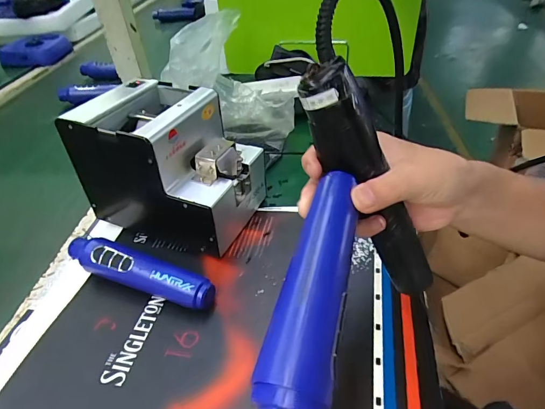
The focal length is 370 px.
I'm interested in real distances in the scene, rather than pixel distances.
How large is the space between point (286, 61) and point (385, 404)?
0.60 metres

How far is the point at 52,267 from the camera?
1.403 ft

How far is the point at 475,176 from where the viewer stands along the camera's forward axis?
0.28 metres

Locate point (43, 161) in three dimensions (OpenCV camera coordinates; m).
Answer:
(-0.371, -0.070, 0.597)

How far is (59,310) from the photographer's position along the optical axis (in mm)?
369

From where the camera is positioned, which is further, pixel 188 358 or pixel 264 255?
pixel 264 255

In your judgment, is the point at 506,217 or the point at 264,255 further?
the point at 264,255

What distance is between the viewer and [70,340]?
34.5cm

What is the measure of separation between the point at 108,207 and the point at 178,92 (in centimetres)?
16.9

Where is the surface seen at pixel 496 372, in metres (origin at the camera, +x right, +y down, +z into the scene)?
(0.605, 0.454, 0.994)

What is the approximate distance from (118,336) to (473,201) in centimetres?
33.7

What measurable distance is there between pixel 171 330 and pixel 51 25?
1.12m

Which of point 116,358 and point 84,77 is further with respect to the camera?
point 84,77

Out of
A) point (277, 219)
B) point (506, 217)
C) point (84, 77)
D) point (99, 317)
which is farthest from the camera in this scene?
point (84, 77)

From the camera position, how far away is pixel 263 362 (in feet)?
0.59

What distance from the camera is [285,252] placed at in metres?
0.41

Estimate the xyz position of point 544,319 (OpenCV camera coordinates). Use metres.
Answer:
(0.765, 0.324, 1.033)

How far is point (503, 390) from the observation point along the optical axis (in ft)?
3.26

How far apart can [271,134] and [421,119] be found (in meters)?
1.53

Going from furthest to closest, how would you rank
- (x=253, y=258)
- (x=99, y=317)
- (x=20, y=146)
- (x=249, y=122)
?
(x=20, y=146) > (x=249, y=122) > (x=253, y=258) > (x=99, y=317)

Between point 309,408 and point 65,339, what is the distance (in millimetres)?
279

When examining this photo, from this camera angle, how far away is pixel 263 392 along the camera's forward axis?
170mm

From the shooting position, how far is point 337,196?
24.0 centimetres
